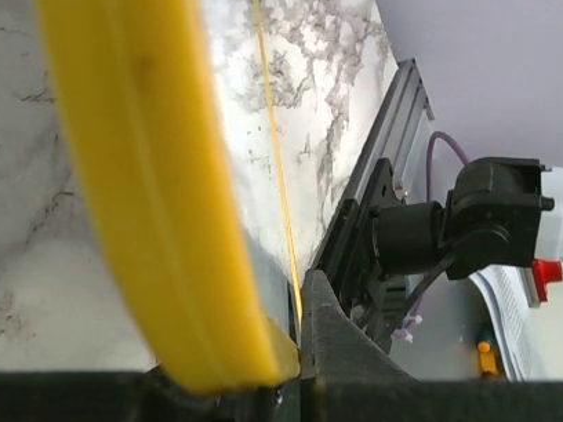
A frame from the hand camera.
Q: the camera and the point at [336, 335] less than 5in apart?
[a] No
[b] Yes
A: [b] Yes
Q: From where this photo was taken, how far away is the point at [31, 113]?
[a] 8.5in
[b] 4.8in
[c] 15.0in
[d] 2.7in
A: [a] 8.5in
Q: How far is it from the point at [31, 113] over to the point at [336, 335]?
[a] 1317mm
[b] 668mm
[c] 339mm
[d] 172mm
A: [d] 172mm
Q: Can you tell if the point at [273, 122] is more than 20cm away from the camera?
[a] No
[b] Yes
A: [b] Yes
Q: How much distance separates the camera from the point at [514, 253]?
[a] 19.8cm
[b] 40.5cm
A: [b] 40.5cm
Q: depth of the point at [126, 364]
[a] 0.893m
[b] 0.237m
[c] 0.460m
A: [b] 0.237m
